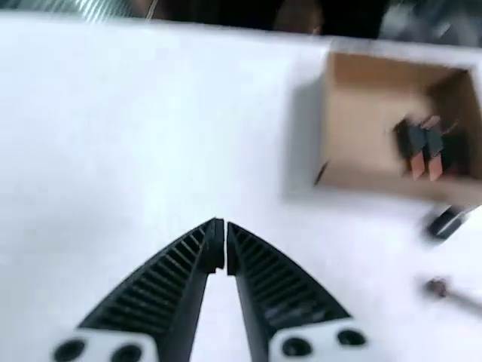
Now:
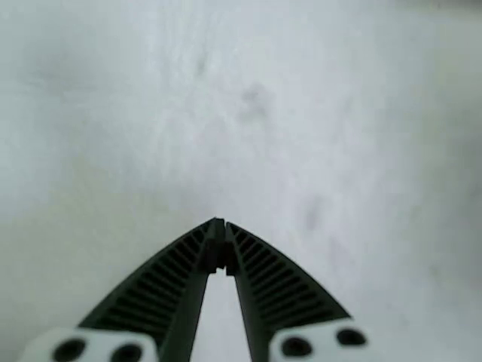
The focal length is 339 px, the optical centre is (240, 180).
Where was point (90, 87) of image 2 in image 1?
[112, 252]
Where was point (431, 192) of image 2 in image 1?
hidden
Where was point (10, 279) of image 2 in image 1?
out of view
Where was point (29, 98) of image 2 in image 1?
[73, 258]
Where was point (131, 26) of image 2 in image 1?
[138, 216]
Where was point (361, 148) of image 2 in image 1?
hidden
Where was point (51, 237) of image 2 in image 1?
hidden
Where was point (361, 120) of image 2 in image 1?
hidden
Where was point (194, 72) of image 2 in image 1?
hidden
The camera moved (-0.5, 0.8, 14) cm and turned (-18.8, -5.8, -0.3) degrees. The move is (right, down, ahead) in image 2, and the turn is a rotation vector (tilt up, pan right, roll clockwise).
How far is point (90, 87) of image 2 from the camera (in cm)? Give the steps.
Match in image 1: (112, 252)
Lens distortion: small
With the camera's turn undone = (112, 252) rotated by (18.8, 5.8, 0.3) degrees = (152, 138)
Shift in x = 152 − 90 = 62 px
Pixels from centre = 152 − 240 = -88 px
Depth = (focal length × move right − pixels from centre × move ahead) / shift = (339 × (-0.5) − (-88) × 14) / 62 = (-169.5 − (-1232)) / 62 = 1062.5 / 62 = 17.1 cm
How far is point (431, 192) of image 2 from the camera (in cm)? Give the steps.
Match in image 1: hidden, so can't triangulate
Estimated depth ≈ 15.4 cm
